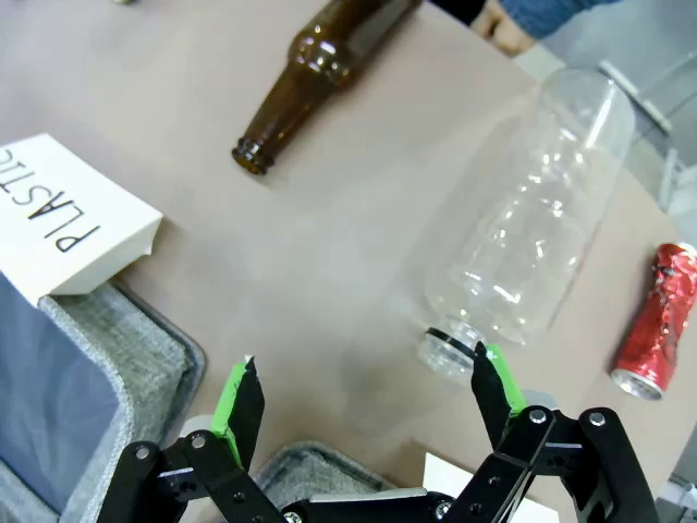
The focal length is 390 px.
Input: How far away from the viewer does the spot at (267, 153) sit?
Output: About 22.4 cm.
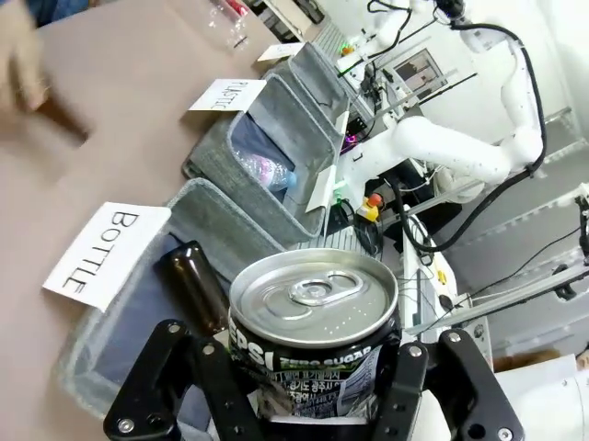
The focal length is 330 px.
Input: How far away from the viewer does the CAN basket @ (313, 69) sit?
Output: About 91.7 cm.
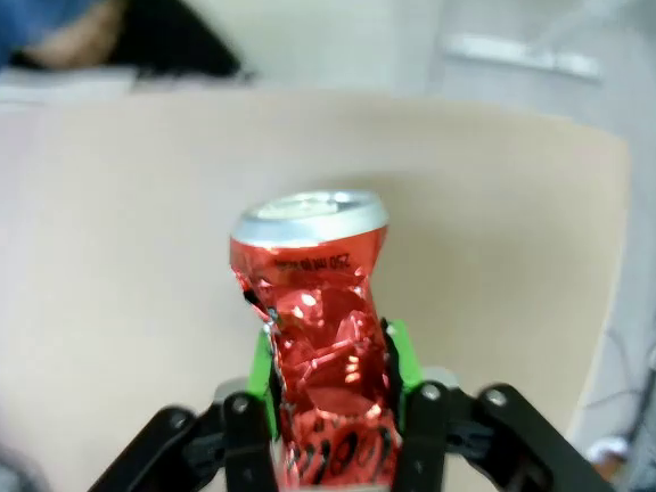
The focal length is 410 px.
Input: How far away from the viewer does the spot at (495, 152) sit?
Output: About 22.0 cm.
